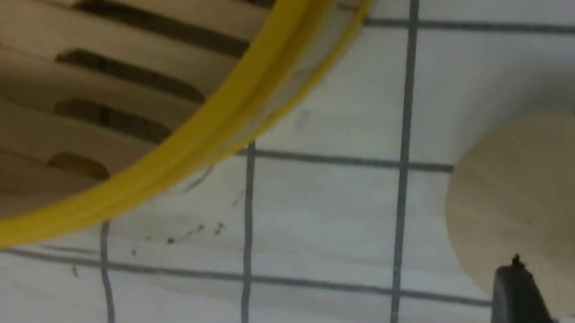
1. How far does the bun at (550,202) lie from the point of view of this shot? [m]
approx. 0.139 m
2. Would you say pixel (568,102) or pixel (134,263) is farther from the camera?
pixel (134,263)
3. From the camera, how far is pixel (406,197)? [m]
approx. 0.178 m
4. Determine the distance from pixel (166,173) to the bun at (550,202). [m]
approx. 0.089 m
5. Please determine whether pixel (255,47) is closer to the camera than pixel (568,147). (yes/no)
yes
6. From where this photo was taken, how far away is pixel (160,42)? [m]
approx. 0.161 m
